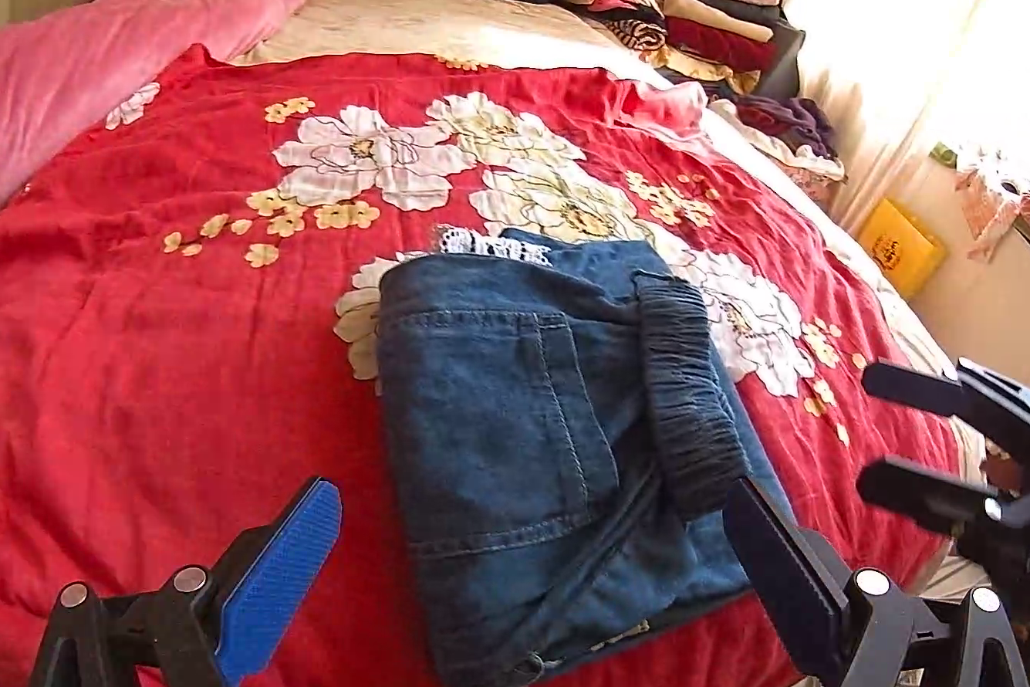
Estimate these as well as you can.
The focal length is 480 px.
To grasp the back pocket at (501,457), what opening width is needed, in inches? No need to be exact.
3
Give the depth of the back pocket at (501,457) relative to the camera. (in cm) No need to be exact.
17
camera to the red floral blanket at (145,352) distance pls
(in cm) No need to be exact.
19
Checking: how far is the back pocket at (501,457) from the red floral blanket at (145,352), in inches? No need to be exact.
8
